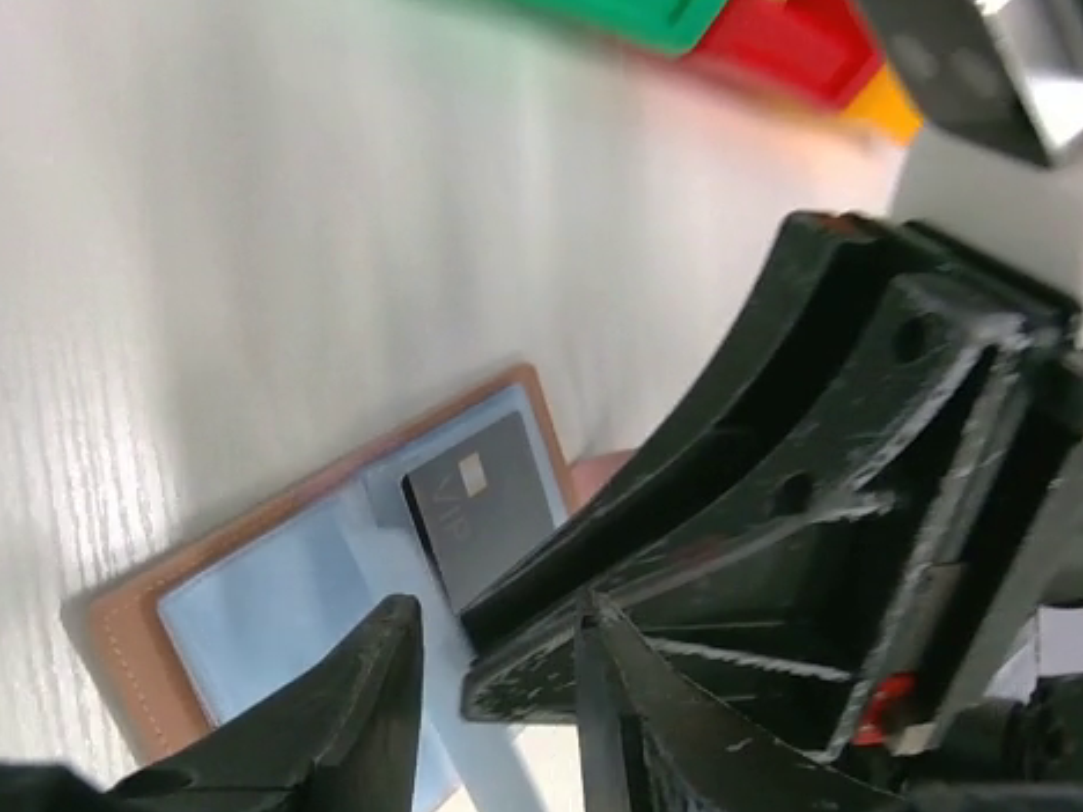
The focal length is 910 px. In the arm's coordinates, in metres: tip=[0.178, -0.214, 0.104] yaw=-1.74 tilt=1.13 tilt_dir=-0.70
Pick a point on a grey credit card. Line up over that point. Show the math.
Grey credit card: at (475, 498)
Going straight down, the gripper lands at: (230, 590)
Error right in the picture ≈ 0.077 m
Error up in the picture ≈ 0.022 m
Picture right, in the arm's axes = (cos(yaw), sin(yaw)) = (cos(-1.74), sin(-1.74)) = (-0.168, -0.986)
Picture up, in the arm's axes = (-sin(yaw), cos(yaw)) = (0.986, -0.168)
Move = error right * picture right + error up * picture up = 0.077 * (-0.168, -0.986) + 0.022 * (0.986, -0.168) = (0.009, -0.080) m
New position = tip + move = (0.178, -0.214) + (0.009, -0.080) = (0.187, -0.294) m
Distance to move = sqrt(0.009^2 + (-0.080)^2) = 0.081 m
Lined up to begin with (within 0.02 m)? 0.081 >= 0.02, so no
